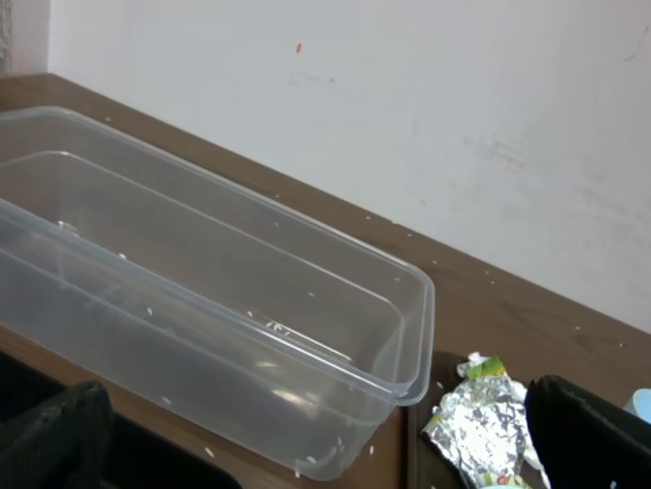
Question: What is the range offset of the spot at [251, 226] behind the spot at [163, 347]?
Answer: 0.093 meters

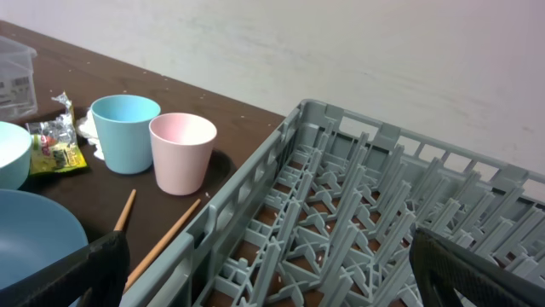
Question: What is the range offset of the spot at [300, 80] behind the spot at [190, 188]?
Answer: 0.252 meters

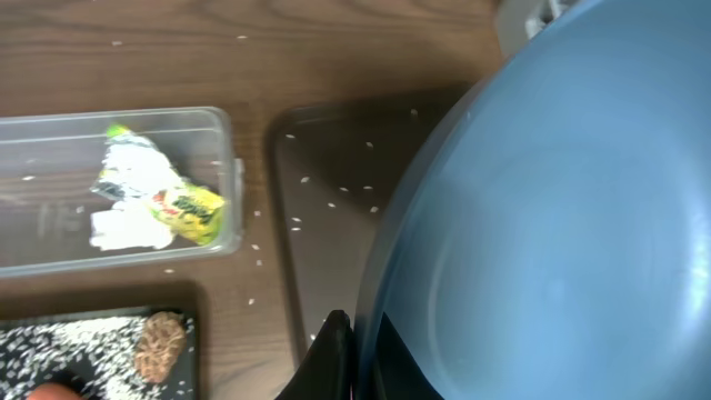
Question: What is the range offset of the spot at [396, 165] behind the spot at [153, 232]?
Answer: 0.064 meters

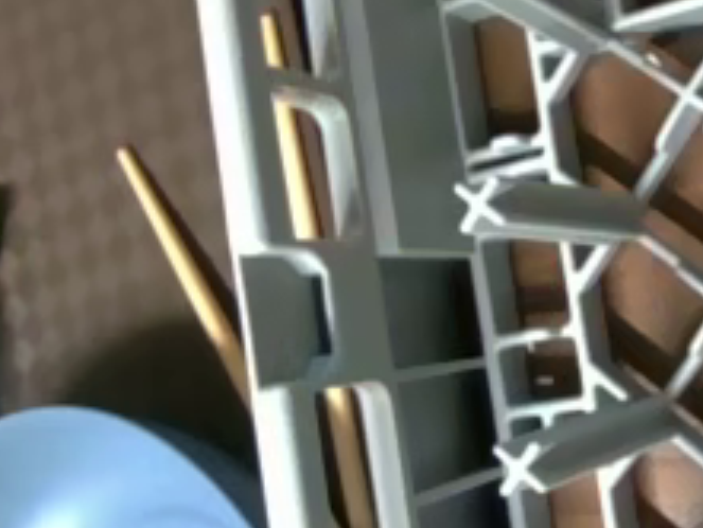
Question: What is the range offset of the spot at [631, 494] behind the spot at [634, 446]?
Answer: 0.041 meters

